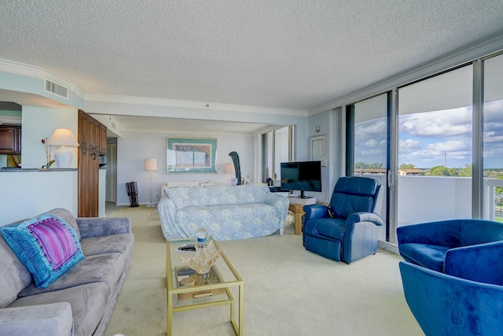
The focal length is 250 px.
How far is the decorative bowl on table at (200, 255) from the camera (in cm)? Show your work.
Opposite edges: (187, 266), (213, 240)
True size: about 28.8 cm
Size in the image = sqrt((213 - 187)^2 + (266 - 240)^2) = 37 px
Depth = focal length * true size / size in the image = 250 * 28.8 / 37 = 194.6 cm
